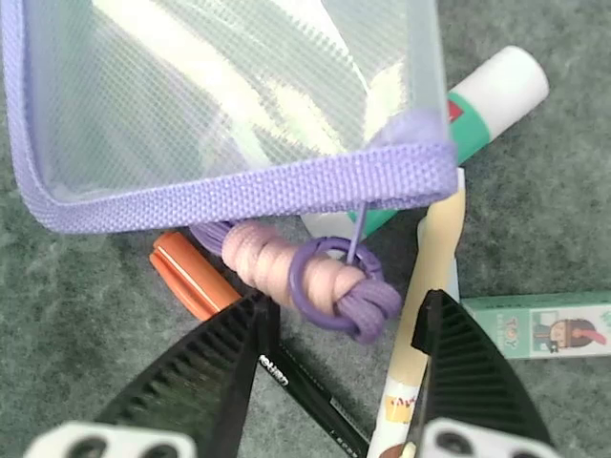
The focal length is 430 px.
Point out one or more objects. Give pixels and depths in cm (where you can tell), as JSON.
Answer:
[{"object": "cream stick", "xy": [430, 287]}, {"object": "orange pen", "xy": [192, 272], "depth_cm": 14.2}, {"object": "glue stick", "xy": [496, 95], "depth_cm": 12.2}, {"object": "small box", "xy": [535, 325], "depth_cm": 13.1}, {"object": "black pen", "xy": [310, 402], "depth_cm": 14.7}]

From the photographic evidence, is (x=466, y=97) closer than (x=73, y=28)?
Yes

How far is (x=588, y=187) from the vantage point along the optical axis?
13.9cm

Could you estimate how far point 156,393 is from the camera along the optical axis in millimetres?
86

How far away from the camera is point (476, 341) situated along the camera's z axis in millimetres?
104

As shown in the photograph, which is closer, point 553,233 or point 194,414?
point 194,414

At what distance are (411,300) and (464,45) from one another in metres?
0.083

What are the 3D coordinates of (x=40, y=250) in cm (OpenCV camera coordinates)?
(-9.9, 0.7, 15.6)

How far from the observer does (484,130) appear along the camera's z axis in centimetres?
12.4

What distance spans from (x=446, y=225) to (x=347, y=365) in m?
0.059

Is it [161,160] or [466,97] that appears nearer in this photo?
[466,97]

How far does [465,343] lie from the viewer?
0.339ft

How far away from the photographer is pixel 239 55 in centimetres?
14.3

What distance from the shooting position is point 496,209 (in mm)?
142

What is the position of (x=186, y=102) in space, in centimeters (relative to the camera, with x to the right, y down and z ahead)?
(-4.3, -4.3, 14.6)

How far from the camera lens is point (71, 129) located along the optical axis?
147 mm

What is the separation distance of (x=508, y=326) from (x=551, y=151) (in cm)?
5.8

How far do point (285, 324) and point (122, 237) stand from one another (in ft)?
0.215
